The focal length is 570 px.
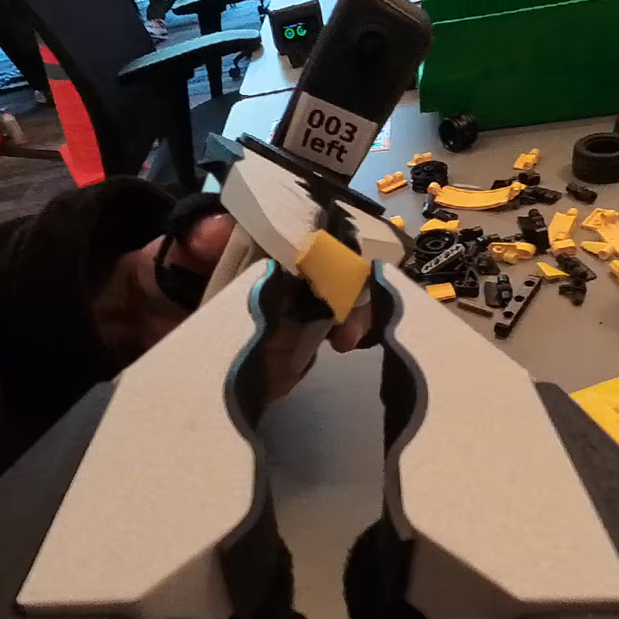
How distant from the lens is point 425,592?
0.228ft

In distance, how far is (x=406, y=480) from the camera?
0.076 meters

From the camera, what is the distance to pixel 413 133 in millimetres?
567

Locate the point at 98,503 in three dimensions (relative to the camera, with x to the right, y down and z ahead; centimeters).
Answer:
(-2.7, 2.5, 7.5)

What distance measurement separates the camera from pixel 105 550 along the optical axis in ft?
0.225

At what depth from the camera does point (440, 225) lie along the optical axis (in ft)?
1.362

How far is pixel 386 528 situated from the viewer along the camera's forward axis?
0.245 feet

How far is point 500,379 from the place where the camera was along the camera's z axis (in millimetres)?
93

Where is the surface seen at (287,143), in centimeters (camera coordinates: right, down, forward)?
(-0.9, -8.0, 28.4)

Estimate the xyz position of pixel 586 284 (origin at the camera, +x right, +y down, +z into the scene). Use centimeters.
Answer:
(17.2, -1.5, 34.5)

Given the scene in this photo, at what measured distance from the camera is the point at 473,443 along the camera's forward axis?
0.081m

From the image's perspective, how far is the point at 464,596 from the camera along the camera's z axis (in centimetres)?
6.4
